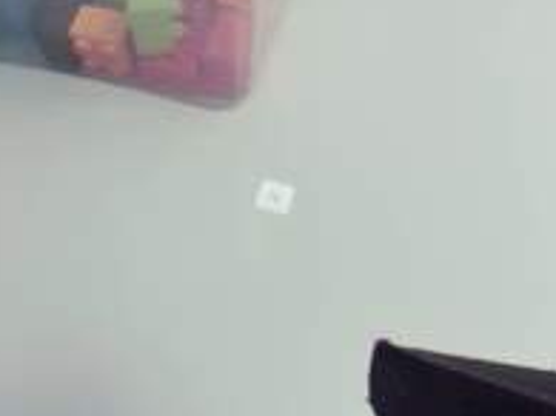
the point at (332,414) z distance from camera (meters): 0.26
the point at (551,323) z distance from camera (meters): 0.28
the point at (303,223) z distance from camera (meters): 0.30
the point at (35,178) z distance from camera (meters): 0.31
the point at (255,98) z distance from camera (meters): 0.33
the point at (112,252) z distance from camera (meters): 0.29
